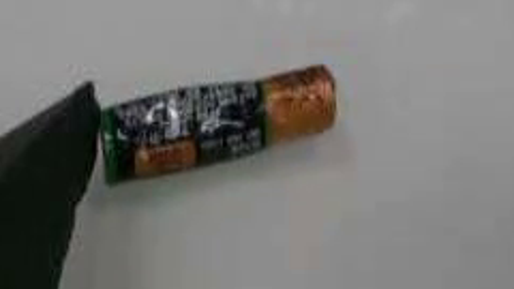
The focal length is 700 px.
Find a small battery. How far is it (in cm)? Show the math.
Pixel: (183, 129)
Endpoints: (103, 146), (335, 95)
Apparent size = sqrt((335 - 103)^2 + (146 - 95)^2) = 238 px
Real size ≈ 4.1 cm
Distance = focal length * real size / apparent size = 700 * 4.1 / 238 = 12.1 cm
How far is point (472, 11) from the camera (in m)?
0.155
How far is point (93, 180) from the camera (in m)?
0.118
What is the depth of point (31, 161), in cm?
9.6
